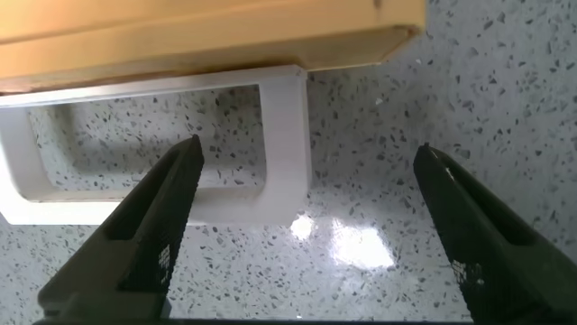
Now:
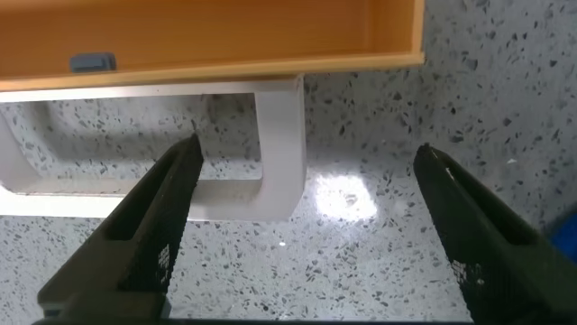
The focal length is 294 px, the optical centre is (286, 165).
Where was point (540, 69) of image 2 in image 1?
[527, 159]
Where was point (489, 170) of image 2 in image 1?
hidden
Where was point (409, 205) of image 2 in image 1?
[420, 280]
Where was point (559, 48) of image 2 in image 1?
[540, 141]
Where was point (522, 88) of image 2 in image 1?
[513, 175]
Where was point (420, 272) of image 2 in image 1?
out of view
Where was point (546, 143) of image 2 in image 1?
[545, 223]
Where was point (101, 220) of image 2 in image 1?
hidden
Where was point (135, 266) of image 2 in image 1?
on the gripper
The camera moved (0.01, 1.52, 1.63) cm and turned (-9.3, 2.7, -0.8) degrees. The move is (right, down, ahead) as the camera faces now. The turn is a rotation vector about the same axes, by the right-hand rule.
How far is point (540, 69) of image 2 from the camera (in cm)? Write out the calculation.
Match in image 1: (527, 159)
Lens distortion: small
Corrected for the turn = (527, 159) rotated by (9.3, -2.7, 0.8) degrees = (509, 115)
Disparity in y = 115 − 69 = 46 px
Pixels from centre = 115 − 165 = -50 px
Depth = (focal length × move down − pixels from centre × move ahead) ÷ disparity = (294 × 1.52 − (-50) × 1.63) ÷ 46 = (446.88 − (-81.5)) ÷ 46 = 528.38 ÷ 46 = 11.5 cm
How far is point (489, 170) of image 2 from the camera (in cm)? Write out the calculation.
Match in image 1: hidden, so can't triangulate
Depth ≈ 13.0 cm
